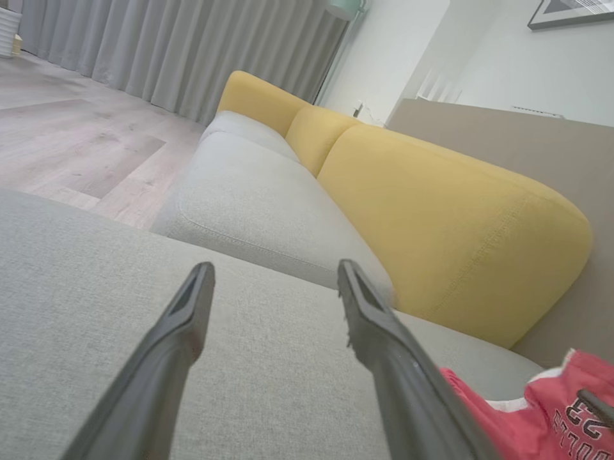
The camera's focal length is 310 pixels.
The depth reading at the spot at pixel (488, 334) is 0.8m.
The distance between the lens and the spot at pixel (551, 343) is 0.8m.
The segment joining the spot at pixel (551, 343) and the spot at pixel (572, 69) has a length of 1.1m.
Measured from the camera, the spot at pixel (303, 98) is 3.6m away.
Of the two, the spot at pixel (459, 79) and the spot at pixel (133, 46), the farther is the spot at pixel (133, 46).
